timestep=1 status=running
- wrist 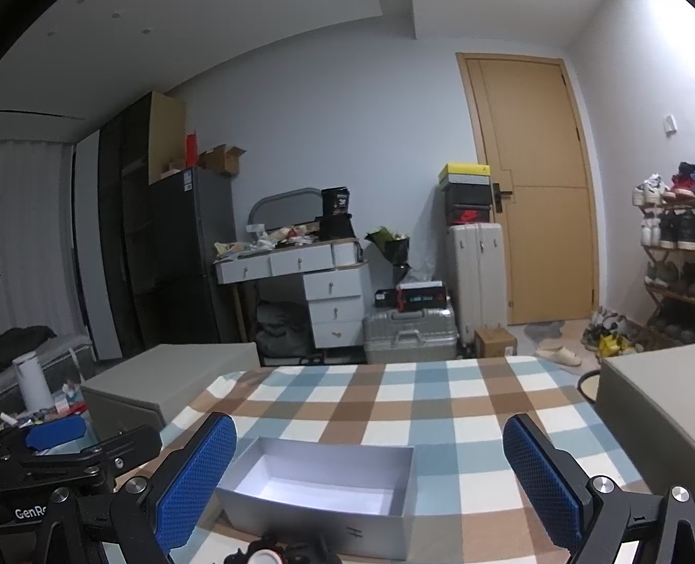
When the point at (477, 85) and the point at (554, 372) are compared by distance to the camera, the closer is the point at (554, 372).
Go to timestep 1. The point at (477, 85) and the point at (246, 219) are 2.05 m apart.
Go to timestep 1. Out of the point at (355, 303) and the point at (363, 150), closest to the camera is the point at (355, 303).
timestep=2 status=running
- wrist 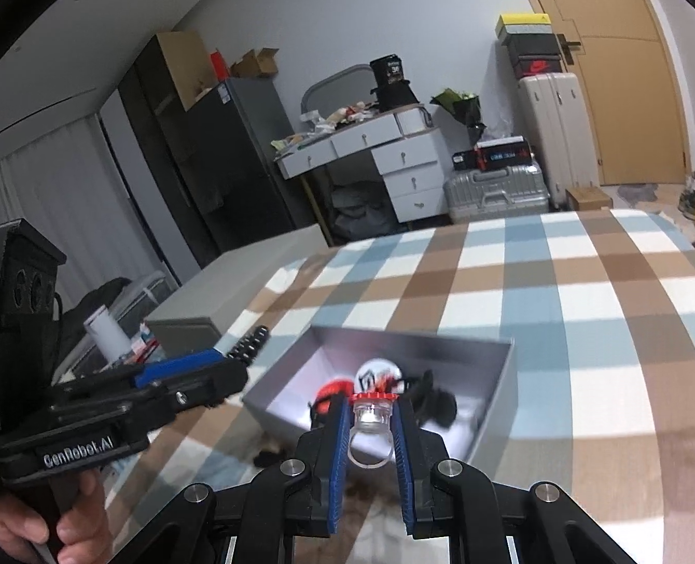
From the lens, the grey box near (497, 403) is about 0.14 m away.
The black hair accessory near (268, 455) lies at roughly 0.24 m from the camera.
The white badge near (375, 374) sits 0.25 m from the camera.
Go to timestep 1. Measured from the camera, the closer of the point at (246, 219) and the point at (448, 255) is the point at (448, 255).
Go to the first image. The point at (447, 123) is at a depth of 2.02 m.
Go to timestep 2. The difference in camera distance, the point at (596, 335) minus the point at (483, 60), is -1.27 m.
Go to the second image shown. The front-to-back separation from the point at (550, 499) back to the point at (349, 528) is 0.11 m.
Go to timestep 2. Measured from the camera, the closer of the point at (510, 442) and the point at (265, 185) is the point at (510, 442).
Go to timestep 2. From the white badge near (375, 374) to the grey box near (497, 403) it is 0.12 m.
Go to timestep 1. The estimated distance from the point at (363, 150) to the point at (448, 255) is 0.97 m.
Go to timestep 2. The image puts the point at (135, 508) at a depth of 0.23 m.
